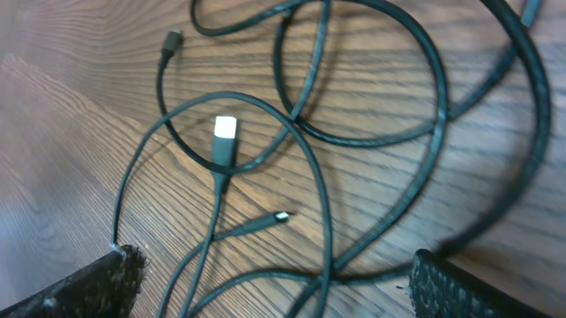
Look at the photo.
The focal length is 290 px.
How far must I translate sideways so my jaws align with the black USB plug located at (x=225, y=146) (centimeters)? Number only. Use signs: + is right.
-3.6
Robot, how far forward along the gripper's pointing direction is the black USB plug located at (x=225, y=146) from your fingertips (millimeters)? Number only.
97
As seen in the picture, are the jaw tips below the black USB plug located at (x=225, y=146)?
yes
